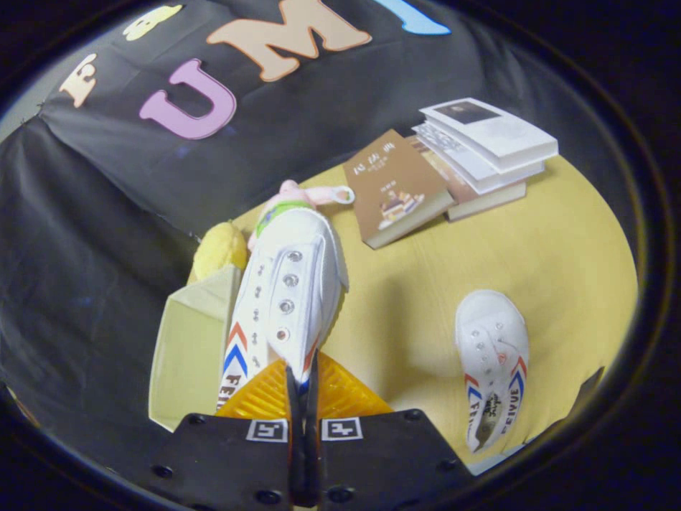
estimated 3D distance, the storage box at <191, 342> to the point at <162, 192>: 0.745 m.
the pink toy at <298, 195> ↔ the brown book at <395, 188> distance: 0.187 m.
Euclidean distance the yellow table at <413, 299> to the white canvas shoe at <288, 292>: 0.241 m.
